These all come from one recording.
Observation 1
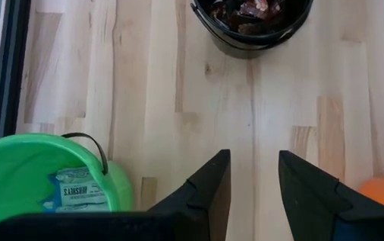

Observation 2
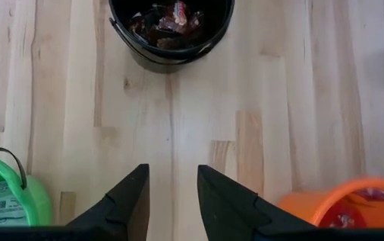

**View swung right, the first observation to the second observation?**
Yes

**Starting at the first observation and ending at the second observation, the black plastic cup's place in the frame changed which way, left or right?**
Left

